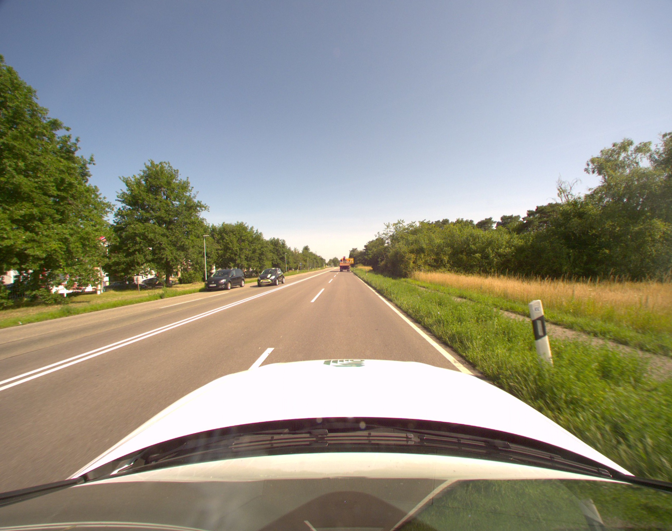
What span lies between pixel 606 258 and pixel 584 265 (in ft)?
3.90

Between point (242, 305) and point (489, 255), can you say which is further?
point (489, 255)

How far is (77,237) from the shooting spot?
15126 mm

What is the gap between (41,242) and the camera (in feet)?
43.8

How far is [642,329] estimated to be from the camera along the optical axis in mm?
4941

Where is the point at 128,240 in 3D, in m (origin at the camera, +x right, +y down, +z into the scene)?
(-21.31, -2.35, 25.24)

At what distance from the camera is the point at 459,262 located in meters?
23.7

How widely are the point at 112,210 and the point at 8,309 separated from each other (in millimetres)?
15421

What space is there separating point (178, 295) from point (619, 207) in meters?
29.8

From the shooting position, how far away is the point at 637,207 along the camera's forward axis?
18.1 meters

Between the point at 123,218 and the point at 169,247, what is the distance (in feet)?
20.9

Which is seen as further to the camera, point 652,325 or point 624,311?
point 624,311

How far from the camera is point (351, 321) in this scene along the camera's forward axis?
6.82 meters

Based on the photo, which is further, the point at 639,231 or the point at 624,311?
the point at 639,231

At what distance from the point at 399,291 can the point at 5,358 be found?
1085 cm

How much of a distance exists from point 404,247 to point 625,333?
76.9ft

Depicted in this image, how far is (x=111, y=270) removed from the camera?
28.6m

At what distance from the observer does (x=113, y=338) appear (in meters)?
5.65

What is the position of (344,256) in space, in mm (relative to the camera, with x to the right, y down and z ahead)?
(1069, -1870, 65334)

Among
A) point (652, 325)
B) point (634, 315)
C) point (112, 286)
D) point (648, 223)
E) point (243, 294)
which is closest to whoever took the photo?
point (652, 325)

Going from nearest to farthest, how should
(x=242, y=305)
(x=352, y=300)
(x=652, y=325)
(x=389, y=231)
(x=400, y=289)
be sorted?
(x=652, y=325) < (x=242, y=305) < (x=352, y=300) < (x=400, y=289) < (x=389, y=231)

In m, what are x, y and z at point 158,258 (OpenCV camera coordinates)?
(-18.47, -0.55, 25.53)

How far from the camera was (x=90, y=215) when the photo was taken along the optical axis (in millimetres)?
20787
